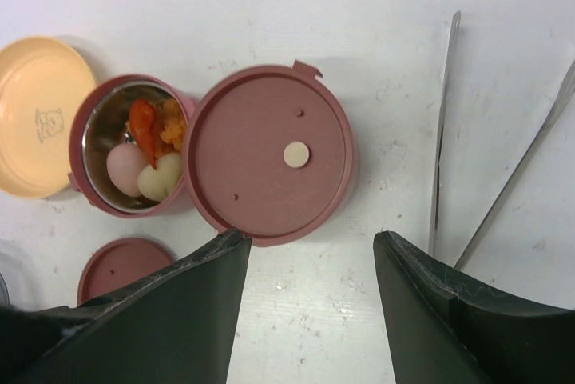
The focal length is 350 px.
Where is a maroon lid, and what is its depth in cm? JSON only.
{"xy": [128, 259], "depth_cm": 41.2}
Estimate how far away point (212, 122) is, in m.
0.296
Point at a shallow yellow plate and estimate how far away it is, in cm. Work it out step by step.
Position in the image: (37, 82)
Edge pixels: (7, 192), (49, 38)
Size in the image = sqrt((49 - 7)^2 + (192 - 38)^2) = 160 px
Real size ≈ 20.0 cm
Distance from the camera = focal length * real size / size in the image = 350 * 20.0 / 160 = 43.8 cm
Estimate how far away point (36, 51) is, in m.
0.435
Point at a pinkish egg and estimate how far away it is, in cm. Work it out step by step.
Position in the image: (127, 162)
Edge pixels: (120, 191), (130, 144)
Size in the image = sqrt((130 - 120)^2 + (191 - 144)^2) = 48 px
Real size ≈ 5.2 cm
Distance from the camera = focal length * real size / size in the image = 350 * 5.2 / 48 = 37.9 cm
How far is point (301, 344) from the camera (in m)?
0.369
